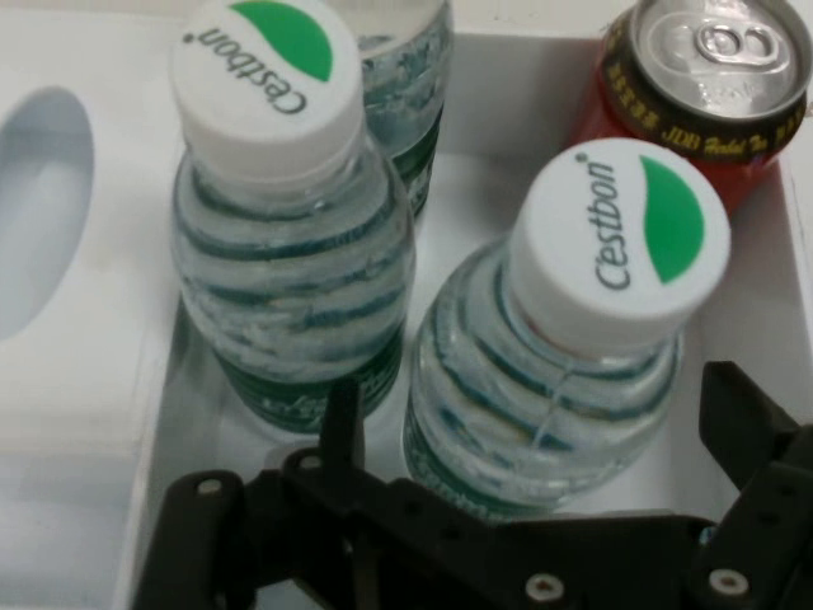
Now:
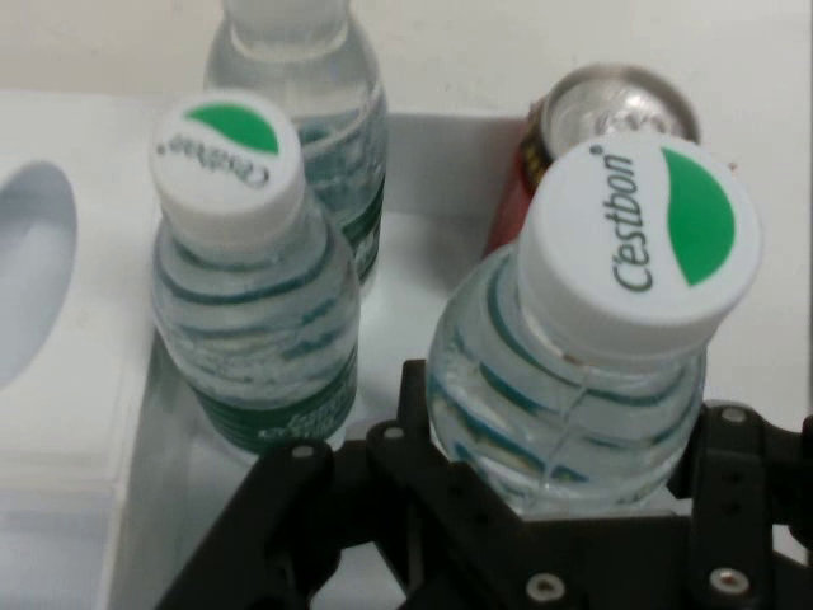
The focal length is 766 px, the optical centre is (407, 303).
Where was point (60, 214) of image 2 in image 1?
[75, 153]
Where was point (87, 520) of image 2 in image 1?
[107, 494]
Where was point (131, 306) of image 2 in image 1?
[152, 258]
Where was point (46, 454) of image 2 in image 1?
[58, 423]
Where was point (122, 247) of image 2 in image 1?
[142, 189]
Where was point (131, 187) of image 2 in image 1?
[151, 121]
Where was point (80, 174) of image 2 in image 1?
[94, 107]
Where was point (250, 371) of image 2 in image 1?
[282, 338]
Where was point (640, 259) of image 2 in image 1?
moved
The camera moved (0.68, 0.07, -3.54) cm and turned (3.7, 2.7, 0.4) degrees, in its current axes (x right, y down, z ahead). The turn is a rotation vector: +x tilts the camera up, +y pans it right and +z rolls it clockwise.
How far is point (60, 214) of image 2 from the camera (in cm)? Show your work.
Same point in image 1: (75, 153)
Lens distortion: small
Without the rotation = (75, 153) rotated by (-3.7, -2.7, -0.4) degrees = (34, 204)
Disparity in x = 34 - 60 = -26 px
Pixels from centre = 34 - 407 = -373 px
Depth = (focal length × move right - pixels from centre × move ahead) / disparity = (766 × 0.68 - (-373) × (-3.54)) / (-26) = (520.88 - 1320.42) / (-26) = -799.54 / (-26) = 30.8 cm
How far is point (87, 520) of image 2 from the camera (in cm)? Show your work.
Same point in image 1: (107, 494)
Lens distortion: small
Without the rotation = (107, 494) rotated by (-3.7, -2.7, -0.4) degrees = (60, 554)
Disparity in y = 554 - 520 = 34 px
Pixels from centre = 554 - 303 = 251 px
Depth = (focal length × move down - pixels from centre × move ahead) / disparity = (766 × 0.07 - 251 × (-3.54)) / 34 = (53.62 - (-888.54)) / 34 = 942.16 / 34 = 27.7 cm
